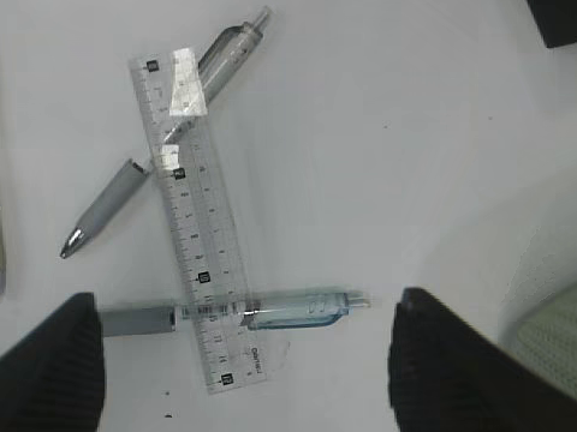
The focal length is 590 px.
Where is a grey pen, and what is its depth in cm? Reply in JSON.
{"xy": [236, 43], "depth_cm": 27.0}
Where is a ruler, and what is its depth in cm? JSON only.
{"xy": [166, 79], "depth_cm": 27.6}
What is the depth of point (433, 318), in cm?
10.2
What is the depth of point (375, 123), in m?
0.287
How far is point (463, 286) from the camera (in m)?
0.296
